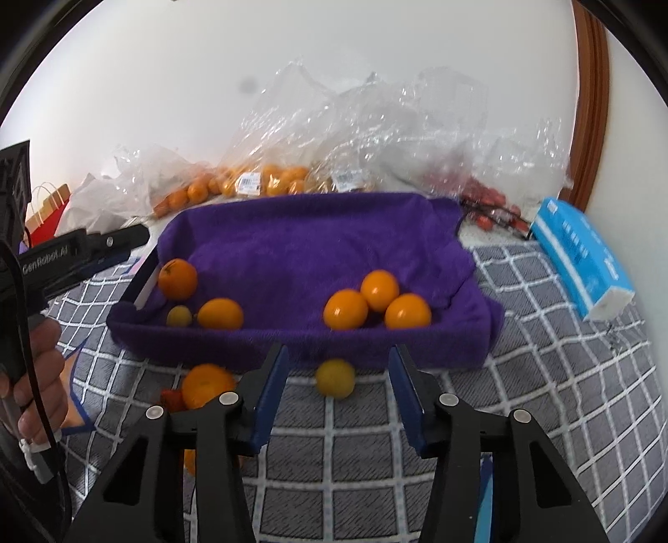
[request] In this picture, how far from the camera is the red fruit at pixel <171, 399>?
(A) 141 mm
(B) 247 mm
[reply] (A)
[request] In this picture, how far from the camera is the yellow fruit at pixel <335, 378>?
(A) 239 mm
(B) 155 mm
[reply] (B)
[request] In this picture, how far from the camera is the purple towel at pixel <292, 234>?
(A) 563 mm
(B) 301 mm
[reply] (B)
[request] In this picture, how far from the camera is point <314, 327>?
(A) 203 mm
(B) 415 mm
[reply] (A)
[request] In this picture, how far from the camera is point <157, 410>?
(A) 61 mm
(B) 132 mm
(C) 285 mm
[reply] (A)
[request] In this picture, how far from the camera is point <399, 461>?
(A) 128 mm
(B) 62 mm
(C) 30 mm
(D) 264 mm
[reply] (A)
